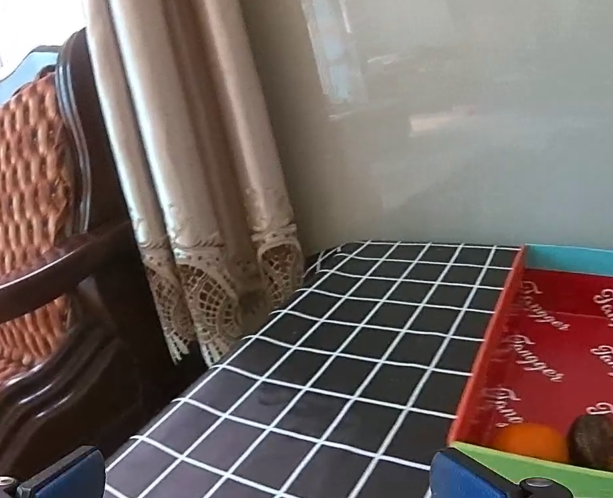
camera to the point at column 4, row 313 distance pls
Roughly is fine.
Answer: 52 centimeters
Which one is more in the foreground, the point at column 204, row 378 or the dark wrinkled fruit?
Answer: the dark wrinkled fruit
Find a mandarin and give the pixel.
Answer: column 530, row 443
